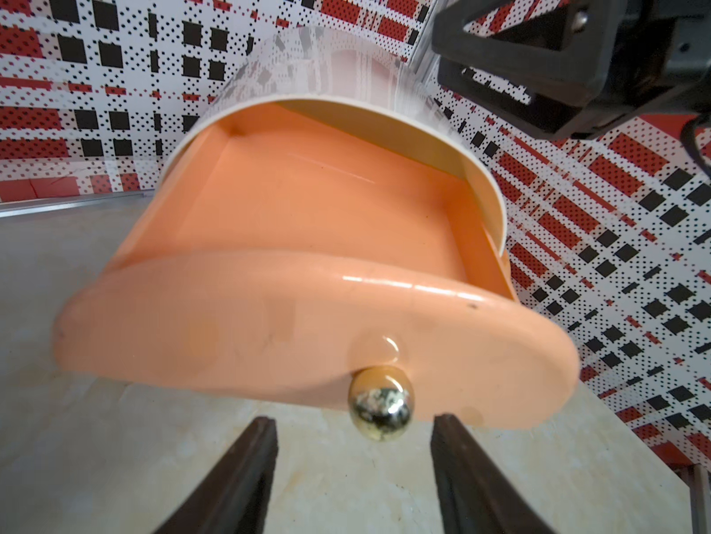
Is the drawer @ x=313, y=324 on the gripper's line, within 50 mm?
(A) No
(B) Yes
B
